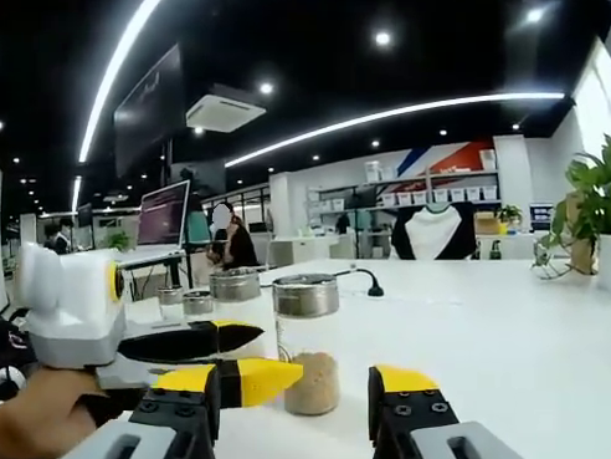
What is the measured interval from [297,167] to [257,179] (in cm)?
105.7

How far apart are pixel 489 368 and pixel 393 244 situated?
44.57 inches

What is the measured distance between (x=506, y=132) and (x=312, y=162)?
14.509ft

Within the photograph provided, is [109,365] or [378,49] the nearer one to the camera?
[109,365]

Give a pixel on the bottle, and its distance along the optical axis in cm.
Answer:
[309,357], 18.8 cm

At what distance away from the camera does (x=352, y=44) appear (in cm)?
241.9

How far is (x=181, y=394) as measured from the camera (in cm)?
6.9

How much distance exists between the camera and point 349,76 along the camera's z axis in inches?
122.66

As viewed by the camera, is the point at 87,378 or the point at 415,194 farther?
the point at 415,194

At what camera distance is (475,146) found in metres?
4.26

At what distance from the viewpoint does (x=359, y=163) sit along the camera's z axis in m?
5.80

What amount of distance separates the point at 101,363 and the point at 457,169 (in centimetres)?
548.2

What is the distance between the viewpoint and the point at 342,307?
51.7cm

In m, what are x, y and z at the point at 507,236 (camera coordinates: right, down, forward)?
(2.034, 0.025, 2.073)

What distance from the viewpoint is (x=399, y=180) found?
5.14 meters

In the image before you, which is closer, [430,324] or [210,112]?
[430,324]

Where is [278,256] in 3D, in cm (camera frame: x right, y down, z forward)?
(-41.7, 42.6, 408.1)

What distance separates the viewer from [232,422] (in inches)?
7.06
